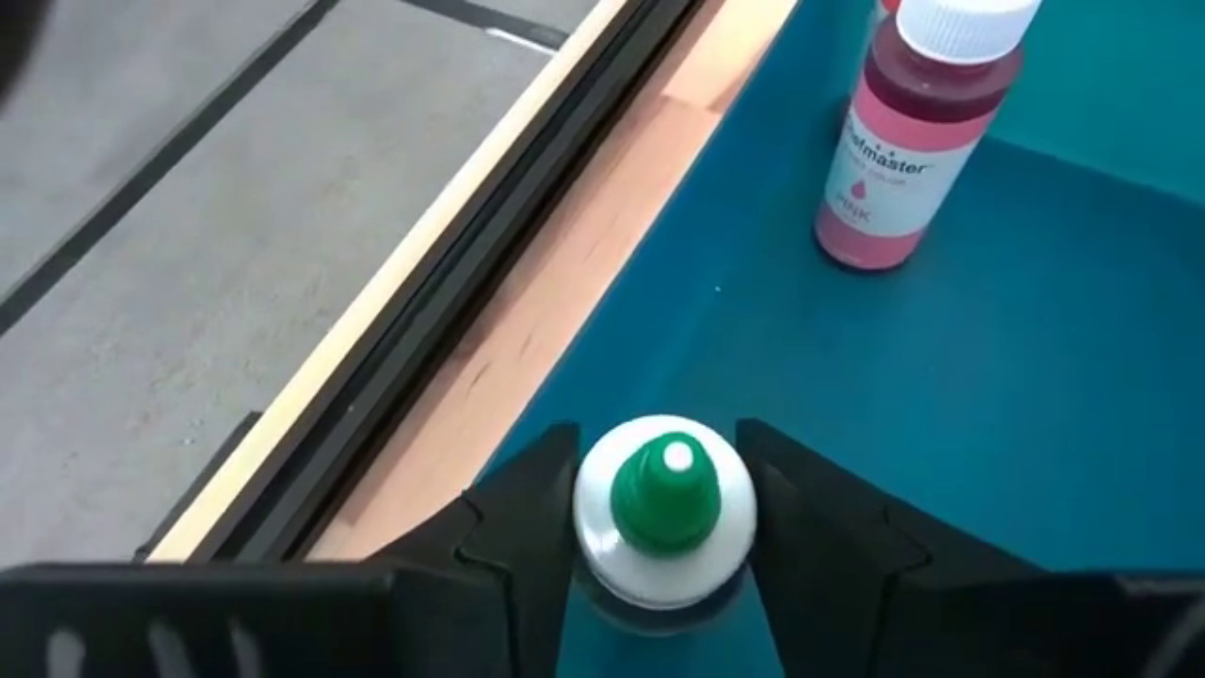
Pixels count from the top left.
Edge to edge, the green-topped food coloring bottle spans 2.6 cm.
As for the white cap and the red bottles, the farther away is the red bottles.
